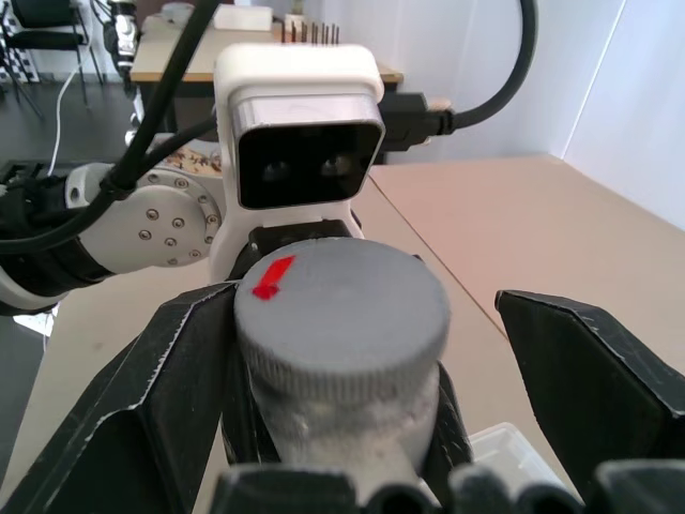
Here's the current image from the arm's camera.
[request] How wide is the grey lid from the gripper's point of view in mm? Answer in JSON.
[reply] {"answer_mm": 43}
[request] what depth is the grey lid at
Answer in mm. Answer in JSON.
[reply] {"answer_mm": 80}
